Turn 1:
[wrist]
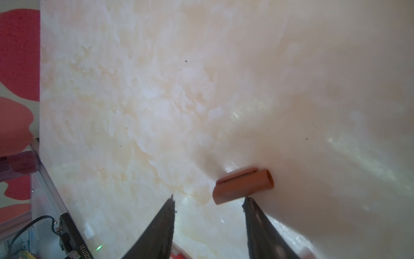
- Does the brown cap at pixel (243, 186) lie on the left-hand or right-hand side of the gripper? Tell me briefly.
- The answer is right.
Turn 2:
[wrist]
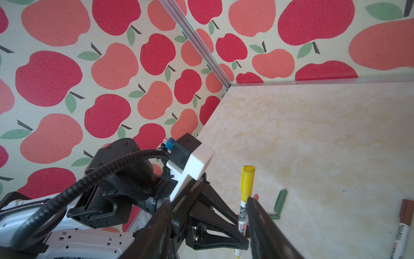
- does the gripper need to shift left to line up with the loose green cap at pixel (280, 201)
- nope
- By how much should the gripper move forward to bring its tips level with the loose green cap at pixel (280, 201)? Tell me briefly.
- That'd be 18.2 cm.
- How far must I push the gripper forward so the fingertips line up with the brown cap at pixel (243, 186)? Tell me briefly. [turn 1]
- Approximately 0.6 cm.
